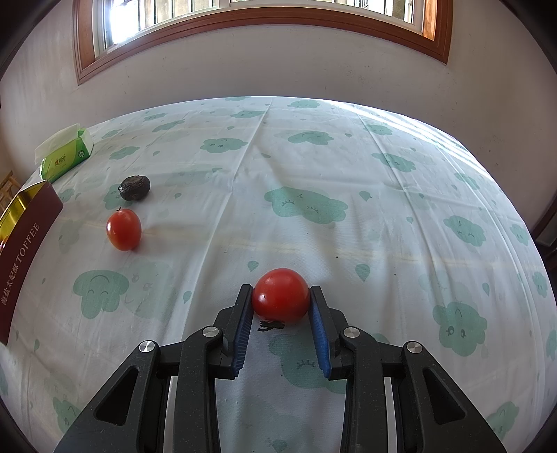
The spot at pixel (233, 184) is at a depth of 202 mm.
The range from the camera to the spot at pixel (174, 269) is 140 mm.
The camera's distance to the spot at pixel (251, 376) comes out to 97 mm.
